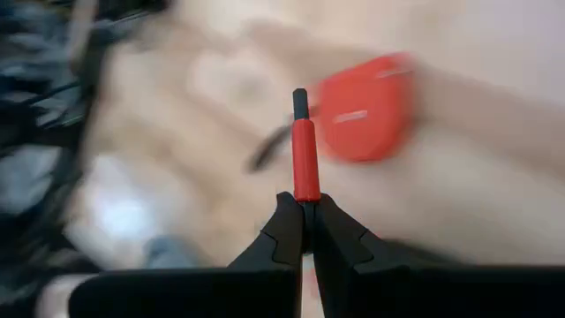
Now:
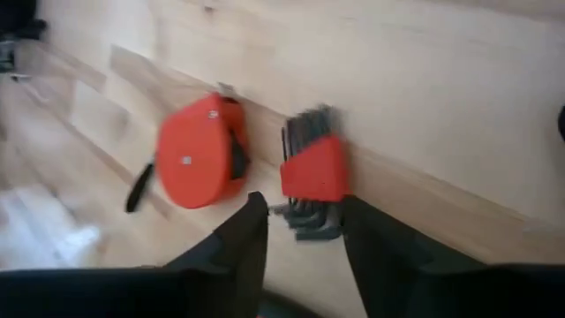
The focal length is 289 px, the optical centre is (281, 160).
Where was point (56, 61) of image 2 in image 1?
[183, 31]
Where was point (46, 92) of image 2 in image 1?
[168, 60]
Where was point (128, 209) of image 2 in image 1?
[249, 171]
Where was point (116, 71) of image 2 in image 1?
[252, 40]
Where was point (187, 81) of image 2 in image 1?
[338, 49]
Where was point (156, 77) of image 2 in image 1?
[300, 45]
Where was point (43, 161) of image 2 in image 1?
[156, 123]
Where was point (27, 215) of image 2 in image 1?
[132, 172]
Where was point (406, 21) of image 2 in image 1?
out of view
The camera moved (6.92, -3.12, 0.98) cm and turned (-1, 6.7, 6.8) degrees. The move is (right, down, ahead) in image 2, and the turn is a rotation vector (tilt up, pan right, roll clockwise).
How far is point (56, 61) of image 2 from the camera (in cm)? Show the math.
In image 1: (183, 31)
Lens distortion: small
Corrected for the turn = (183, 31) rotated by (1, -6.7, -6.8) degrees = (127, 33)
Parallax in x = 127 − 56 = 71 px
Pixels from centre = 127 − 281 = -154 px
Depth = (focal length × move right − pixels from centre × move ahead) / parallax = (289 × 6.92 − (-154) × 0.98) / 71 = (1999.88 − (-150.92)) / 71 = 2150.8 / 71 = 30.3 cm
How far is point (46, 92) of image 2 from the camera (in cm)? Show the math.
In image 1: (168, 60)
Lens distortion: small
Corrected for the turn = (168, 60) rotated by (1, -6.7, -6.8) degrees = (114, 65)
Parallax in x = 114 − 46 = 68 px
Pixels from centre = 114 − 281 = -167 px
Depth = (focal length × move right − pixels from centre × move ahead) / parallax = (289 × 6.92 − (-167) × 0.98) / 68 = (1999.88 − (-163.66)) / 68 = 2163.54 / 68 = 31.8 cm
